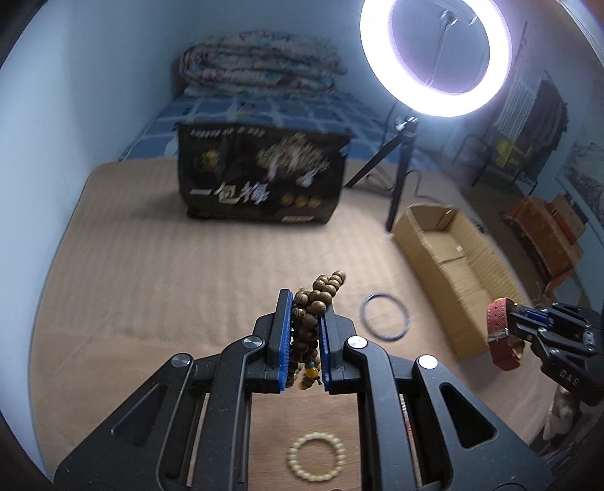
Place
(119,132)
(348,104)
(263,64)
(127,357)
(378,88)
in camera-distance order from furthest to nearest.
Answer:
(378,88), (348,104), (263,64), (119,132), (127,357)

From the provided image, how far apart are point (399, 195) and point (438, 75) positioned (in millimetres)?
222

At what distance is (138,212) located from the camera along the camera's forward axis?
312mm

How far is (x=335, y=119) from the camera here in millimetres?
813

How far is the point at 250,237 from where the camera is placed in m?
0.329

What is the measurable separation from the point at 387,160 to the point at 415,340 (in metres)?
0.531

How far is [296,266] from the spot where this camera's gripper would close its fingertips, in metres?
0.181

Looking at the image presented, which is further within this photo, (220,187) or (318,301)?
(220,187)

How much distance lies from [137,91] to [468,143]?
2.267 meters

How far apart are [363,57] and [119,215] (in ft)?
5.377

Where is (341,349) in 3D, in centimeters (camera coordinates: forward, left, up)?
(7.7, -1.4, -4.1)

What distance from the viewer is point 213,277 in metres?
0.274

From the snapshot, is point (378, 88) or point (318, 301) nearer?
point (318, 301)

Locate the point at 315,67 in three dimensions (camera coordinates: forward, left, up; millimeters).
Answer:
(819, -57, 745)

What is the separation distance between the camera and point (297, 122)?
712mm

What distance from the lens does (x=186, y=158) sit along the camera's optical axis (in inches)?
10.63

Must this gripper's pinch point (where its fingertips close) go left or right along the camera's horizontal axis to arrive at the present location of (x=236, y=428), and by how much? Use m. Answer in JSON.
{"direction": "left", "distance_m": 0.016}

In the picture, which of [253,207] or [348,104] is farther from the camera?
[348,104]

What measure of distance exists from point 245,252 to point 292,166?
5.28 inches

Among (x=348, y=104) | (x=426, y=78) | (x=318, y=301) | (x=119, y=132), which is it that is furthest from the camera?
(x=348, y=104)

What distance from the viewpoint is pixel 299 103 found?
0.883 metres

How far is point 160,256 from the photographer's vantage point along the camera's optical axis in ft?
0.898

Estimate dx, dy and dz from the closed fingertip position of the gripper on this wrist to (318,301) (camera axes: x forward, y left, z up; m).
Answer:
(-0.026, -0.007, 0.005)

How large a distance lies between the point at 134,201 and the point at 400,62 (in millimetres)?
475

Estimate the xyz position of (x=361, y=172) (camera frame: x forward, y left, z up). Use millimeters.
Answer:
(436, -116, 130)

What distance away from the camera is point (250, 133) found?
26.9cm

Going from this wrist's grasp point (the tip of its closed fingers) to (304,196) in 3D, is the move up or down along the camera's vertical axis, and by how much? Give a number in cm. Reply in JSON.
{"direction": "up", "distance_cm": 9.4}
